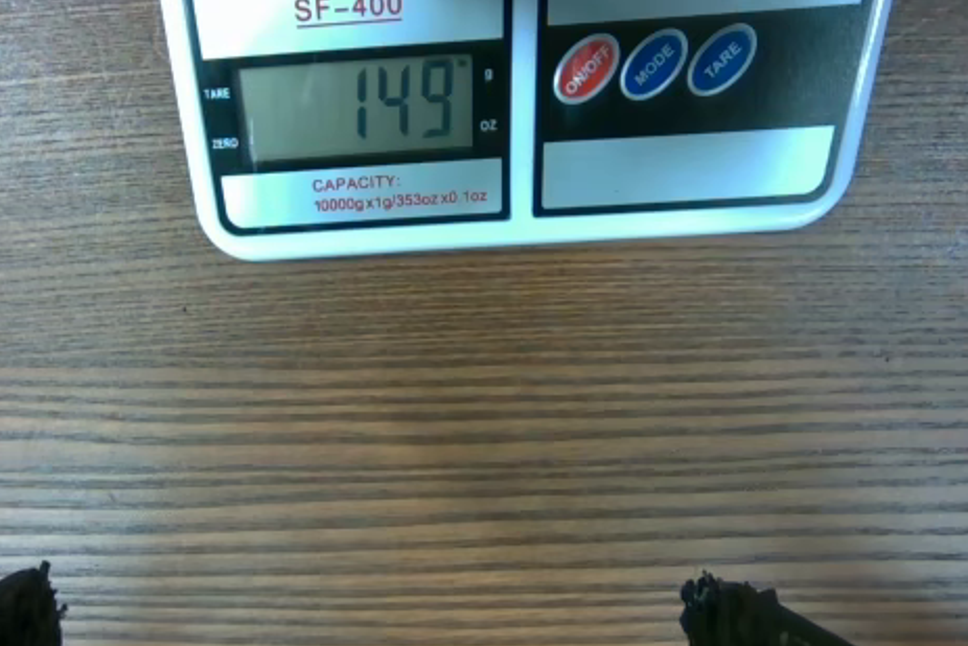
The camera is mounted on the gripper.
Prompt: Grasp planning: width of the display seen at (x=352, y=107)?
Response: 0.019 metres

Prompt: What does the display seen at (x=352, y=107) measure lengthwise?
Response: 0.050 metres

